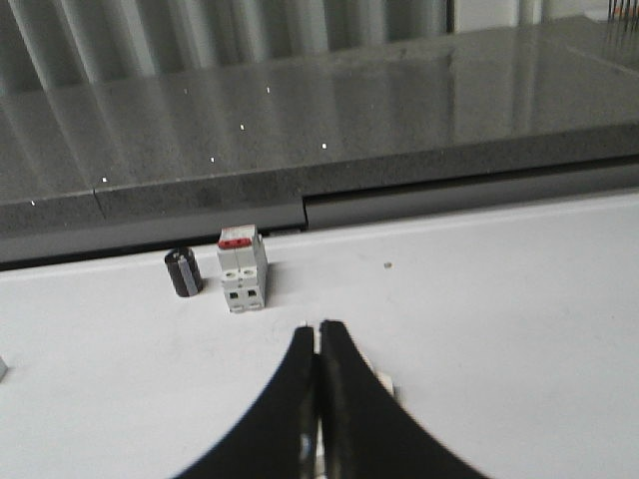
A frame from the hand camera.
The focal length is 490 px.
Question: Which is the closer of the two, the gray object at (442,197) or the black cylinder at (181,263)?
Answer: the black cylinder

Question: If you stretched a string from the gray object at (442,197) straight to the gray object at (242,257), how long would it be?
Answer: roughly 25.7 centimetres

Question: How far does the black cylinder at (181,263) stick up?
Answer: roughly 4.7 centimetres

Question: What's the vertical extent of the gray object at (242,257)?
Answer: roughly 7.0 centimetres

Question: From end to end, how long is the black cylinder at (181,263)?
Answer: roughly 5.2 centimetres

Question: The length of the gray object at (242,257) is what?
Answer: roughly 8.4 centimetres

